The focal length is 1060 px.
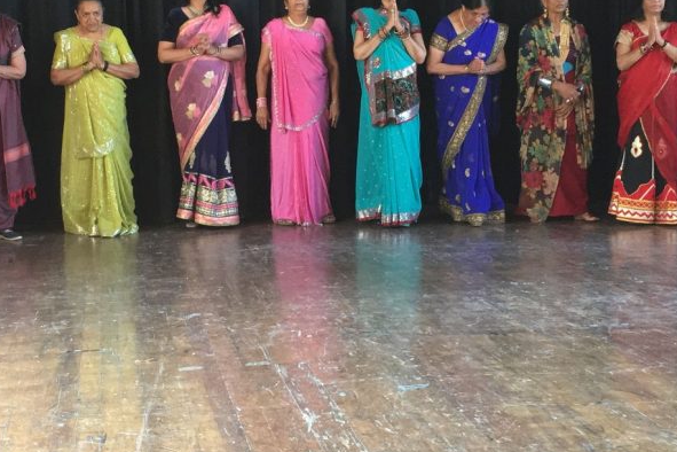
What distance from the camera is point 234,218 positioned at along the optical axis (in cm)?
601

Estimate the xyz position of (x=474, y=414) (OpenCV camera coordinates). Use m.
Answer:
(0.36, 0.49, 2.77)

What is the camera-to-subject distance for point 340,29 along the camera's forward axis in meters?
6.32

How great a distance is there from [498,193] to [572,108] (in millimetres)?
876

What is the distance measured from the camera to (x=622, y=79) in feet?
19.9

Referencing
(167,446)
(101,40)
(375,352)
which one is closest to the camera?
(167,446)

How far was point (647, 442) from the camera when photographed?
2.56 m

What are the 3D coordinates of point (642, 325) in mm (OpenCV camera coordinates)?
(1047, 342, 3682)

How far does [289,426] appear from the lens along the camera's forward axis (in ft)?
8.80

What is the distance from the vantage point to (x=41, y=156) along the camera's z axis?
6.24 metres

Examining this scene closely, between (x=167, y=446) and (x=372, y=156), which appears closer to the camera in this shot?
(x=167, y=446)

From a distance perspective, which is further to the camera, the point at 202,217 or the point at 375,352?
the point at 202,217

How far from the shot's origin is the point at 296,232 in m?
5.84

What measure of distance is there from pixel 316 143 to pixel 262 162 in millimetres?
534

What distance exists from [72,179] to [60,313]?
6.93 feet

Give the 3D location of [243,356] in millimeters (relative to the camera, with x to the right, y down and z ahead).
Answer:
(-300, 410, 3325)

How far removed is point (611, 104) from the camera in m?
6.89

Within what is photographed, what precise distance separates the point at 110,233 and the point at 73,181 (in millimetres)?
389

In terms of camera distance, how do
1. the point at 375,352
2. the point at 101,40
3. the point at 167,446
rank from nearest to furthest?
the point at 167,446 → the point at 375,352 → the point at 101,40

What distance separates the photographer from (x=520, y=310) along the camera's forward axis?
12.8 ft

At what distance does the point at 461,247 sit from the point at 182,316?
6.11 feet

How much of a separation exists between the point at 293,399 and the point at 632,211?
11.7ft

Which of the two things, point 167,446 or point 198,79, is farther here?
point 198,79
